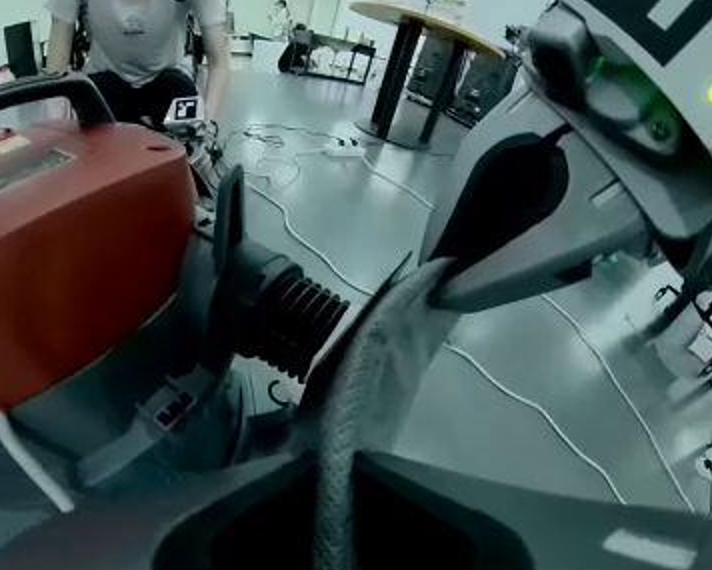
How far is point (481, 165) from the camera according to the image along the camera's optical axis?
144mm

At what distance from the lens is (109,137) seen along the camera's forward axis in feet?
0.422

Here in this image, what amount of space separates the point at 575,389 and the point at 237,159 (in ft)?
4.651

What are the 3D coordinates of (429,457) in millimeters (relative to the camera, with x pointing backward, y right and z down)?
(-495, 137, 310)

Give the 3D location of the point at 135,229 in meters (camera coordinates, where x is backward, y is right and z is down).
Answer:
(-0.103, -0.088, -0.024)

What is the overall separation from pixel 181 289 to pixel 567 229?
17.1 centimetres

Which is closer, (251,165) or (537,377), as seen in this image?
(537,377)

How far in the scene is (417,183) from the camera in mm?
1445

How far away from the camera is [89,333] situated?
9.4cm

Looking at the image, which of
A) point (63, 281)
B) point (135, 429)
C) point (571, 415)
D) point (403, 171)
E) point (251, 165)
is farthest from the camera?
point (403, 171)

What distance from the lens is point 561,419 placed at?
2.068 ft

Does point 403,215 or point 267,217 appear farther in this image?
point 403,215

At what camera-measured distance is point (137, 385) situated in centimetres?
12.3

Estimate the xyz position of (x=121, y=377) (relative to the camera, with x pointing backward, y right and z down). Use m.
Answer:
(-0.113, -0.109, 0.042)

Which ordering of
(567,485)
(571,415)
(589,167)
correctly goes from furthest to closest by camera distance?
1. (571,415)
2. (567,485)
3. (589,167)

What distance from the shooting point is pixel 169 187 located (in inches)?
4.64

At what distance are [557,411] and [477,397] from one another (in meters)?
0.244

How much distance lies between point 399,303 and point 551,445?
27.37 inches

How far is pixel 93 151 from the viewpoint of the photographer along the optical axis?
111mm

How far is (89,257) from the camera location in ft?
0.287

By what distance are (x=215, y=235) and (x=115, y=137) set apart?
9.1 cm

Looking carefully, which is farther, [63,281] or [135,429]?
[135,429]

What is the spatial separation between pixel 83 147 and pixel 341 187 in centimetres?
110.3
